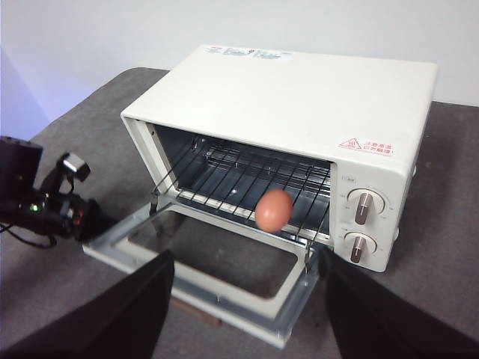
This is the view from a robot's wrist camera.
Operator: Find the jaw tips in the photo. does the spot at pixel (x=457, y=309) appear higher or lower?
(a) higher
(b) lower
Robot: b
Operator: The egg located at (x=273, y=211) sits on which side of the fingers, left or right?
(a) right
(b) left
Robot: a
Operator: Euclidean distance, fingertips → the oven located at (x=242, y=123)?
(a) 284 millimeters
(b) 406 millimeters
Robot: a
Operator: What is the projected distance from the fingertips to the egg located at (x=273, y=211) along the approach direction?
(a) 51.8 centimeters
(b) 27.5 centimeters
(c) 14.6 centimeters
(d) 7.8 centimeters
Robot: b
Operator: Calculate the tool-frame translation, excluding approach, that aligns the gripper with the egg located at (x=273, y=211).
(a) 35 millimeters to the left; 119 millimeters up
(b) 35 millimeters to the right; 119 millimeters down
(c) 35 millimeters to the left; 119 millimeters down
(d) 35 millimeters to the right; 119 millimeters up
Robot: b
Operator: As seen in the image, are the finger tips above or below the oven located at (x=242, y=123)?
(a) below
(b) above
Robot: a
